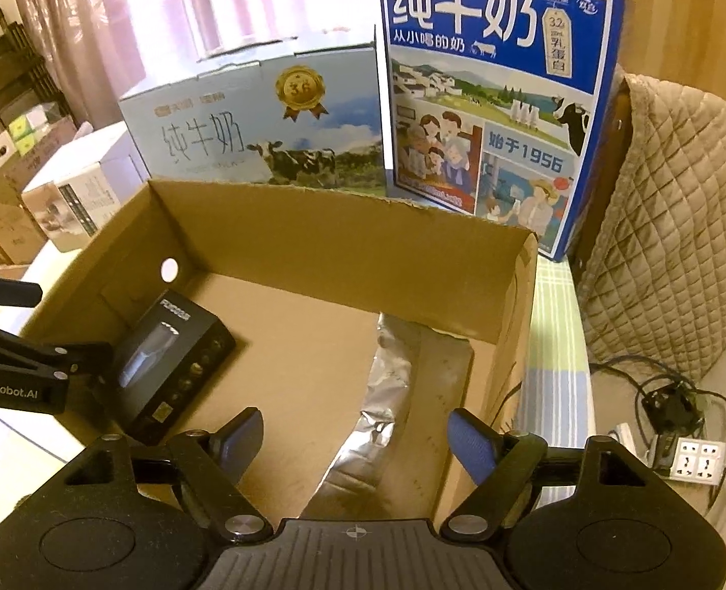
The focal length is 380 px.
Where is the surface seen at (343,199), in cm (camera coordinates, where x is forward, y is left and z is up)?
(25.3, 1.3, 6.5)

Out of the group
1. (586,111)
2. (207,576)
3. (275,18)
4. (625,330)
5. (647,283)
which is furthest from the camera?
(275,18)

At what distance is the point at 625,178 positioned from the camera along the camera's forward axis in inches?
13.92

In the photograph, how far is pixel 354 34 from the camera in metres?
0.31

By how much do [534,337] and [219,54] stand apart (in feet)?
1.42

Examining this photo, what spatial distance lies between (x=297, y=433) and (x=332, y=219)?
0.541 feet

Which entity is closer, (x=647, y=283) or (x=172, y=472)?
(x=172, y=472)

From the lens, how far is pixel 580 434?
0.25 meters

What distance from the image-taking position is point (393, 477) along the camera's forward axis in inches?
8.36

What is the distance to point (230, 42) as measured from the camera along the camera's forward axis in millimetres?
1062

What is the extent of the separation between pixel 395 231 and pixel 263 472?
0.666 feet

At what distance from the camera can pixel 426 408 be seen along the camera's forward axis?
25.0 cm

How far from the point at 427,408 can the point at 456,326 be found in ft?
0.29

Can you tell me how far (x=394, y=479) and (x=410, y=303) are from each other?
0.478ft

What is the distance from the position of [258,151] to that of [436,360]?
274 mm

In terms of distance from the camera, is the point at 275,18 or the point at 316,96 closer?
the point at 316,96

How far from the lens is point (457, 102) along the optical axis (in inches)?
12.88

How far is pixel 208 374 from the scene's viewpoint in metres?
0.31

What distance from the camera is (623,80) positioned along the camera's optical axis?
0.29m

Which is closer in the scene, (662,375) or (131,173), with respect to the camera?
(131,173)

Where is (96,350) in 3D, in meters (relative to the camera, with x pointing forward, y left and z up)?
(0.178, 0.153, -0.029)

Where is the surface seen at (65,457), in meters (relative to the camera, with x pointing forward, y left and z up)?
(0.269, 0.300, -0.157)

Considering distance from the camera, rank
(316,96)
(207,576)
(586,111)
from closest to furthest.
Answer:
1. (207,576)
2. (586,111)
3. (316,96)
